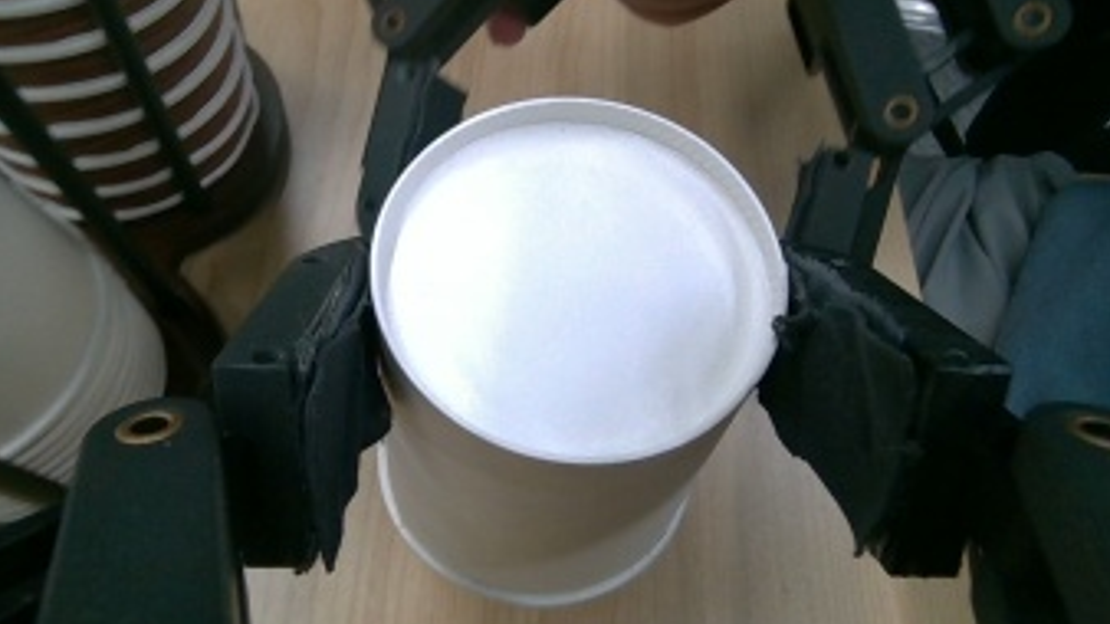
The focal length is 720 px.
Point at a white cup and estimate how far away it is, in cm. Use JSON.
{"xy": [576, 297], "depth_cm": 9.3}
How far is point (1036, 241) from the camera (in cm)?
27.2
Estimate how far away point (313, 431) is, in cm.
7.6
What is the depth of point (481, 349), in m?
0.089
